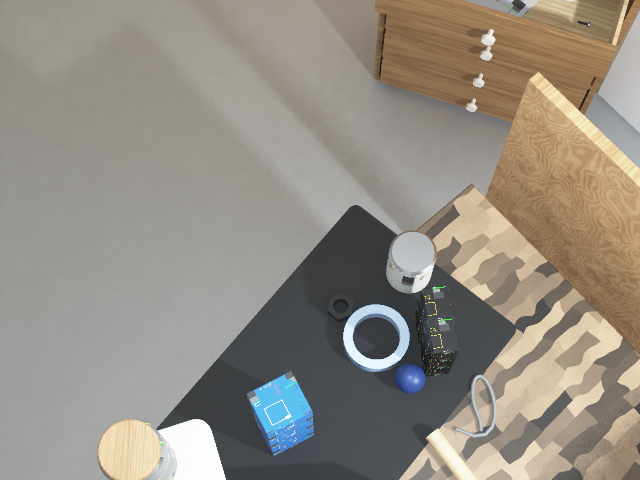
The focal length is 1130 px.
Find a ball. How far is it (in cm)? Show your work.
Location: (410, 378)
Edge pixels: (410, 363), (410, 393)
Size in the image = 393 - 363 = 30 px
Actual size ≈ 4.6 cm
Distance = focal length × actual size / size in the image = 1130 × 4.6 / 30 = 173.3 cm
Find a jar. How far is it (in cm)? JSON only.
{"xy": [135, 452], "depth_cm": 139.3}
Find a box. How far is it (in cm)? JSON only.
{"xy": [436, 331], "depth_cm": 166.3}
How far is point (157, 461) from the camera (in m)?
1.393
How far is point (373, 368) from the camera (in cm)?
178.5
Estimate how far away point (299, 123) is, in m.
2.843
